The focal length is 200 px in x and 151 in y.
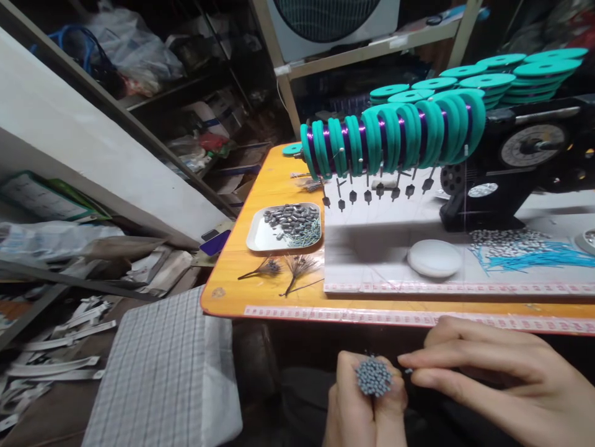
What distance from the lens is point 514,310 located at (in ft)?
0.694

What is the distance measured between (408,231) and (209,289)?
1.098 feet

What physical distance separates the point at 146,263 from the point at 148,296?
0.195 m

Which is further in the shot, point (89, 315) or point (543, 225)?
point (89, 315)

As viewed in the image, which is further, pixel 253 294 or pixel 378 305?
pixel 253 294

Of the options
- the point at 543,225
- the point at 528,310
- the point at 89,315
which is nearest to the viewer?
the point at 528,310

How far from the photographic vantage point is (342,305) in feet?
0.824

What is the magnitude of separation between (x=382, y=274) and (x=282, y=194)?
0.307m

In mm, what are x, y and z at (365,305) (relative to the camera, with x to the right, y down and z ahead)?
(84, 133, 242)

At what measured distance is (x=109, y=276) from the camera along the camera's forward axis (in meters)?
0.870

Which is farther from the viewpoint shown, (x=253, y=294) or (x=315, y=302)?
(x=253, y=294)

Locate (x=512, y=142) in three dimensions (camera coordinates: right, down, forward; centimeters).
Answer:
(20.4, -10.2, 18.1)

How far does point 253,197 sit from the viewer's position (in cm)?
48.2

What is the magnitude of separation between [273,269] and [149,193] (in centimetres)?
74.7

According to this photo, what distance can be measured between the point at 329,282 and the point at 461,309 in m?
0.151

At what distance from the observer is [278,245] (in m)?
0.352

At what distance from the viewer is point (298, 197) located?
0.434 metres

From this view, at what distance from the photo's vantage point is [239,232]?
0.404m

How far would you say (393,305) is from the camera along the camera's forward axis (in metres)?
0.232

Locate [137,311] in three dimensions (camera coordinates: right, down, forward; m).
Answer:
(-0.446, 0.323, 0.565)

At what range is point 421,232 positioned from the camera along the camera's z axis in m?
0.288

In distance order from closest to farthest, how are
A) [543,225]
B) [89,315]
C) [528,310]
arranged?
[528,310], [543,225], [89,315]

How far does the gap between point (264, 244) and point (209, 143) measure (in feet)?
3.591
